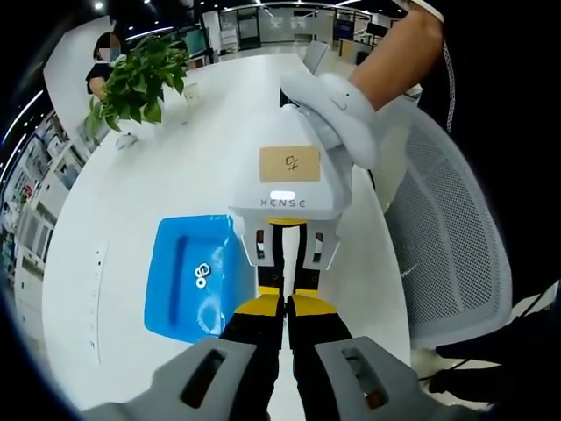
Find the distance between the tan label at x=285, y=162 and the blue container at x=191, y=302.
248 millimetres
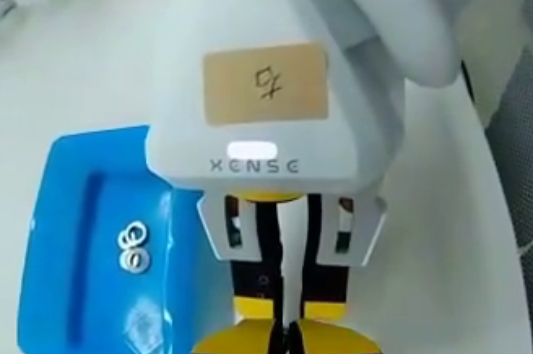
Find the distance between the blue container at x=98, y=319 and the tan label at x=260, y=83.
235 millimetres
